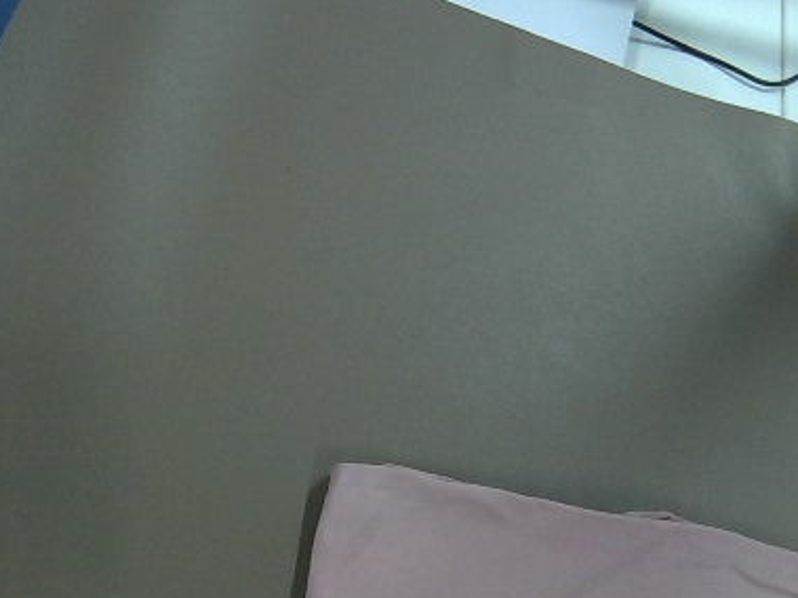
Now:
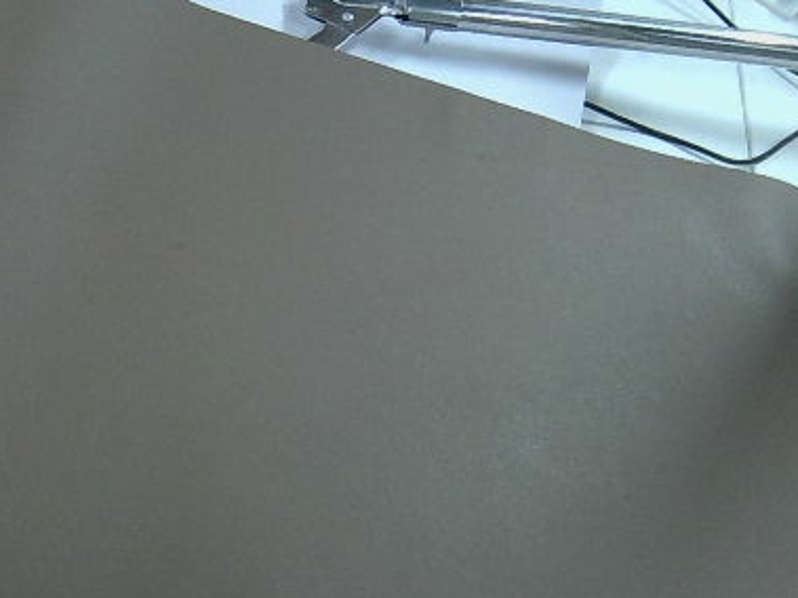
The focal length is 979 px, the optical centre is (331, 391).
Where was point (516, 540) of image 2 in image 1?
[545, 420]
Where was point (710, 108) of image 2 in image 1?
[750, 28]
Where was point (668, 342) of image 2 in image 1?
[682, 264]
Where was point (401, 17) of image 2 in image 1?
out of view
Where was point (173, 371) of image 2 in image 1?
[284, 275]
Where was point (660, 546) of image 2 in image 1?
[657, 430]
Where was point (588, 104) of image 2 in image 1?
[636, 23]
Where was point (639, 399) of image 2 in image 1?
[652, 311]
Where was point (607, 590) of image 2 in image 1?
[612, 462]
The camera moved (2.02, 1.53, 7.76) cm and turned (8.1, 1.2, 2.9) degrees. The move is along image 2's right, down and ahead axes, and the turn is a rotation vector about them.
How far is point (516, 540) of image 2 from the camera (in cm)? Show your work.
Same point in image 1: (545, 420)
Lens distortion: small
Without the rotation = (545, 420) rotated by (-8.1, -1.2, -2.9) degrees = (531, 549)
Parallax in x = 531 − 516 = 15 px
Pixels from centre = 531 − 331 = 200 px
Depth = (focal length × move right − pixels from centre × move ahead) / parallax = (979 × 2.02 − 200 × 7.76) / 15 = (1977.58 − 1552) / 15 = 425.58 / 15 = 28.4 cm
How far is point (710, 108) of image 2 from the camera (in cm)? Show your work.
Same point in image 1: (750, 28)
Lens distortion: small
Without the rotation = (750, 28) rotated by (-8.1, -1.2, -2.9) degrees = (695, 162)
Parallax in y = 162 − 108 = 54 px
Pixels from centre = 162 − 391 = -229 px
Depth = (focal length × move down − pixels from centre × move ahead) / parallax = (979 × 1.53 − (-229) × 7.76) / 54 = (1497.87 − (-1777.04)) / 54 = 3274.91 / 54 = 60.6 cm
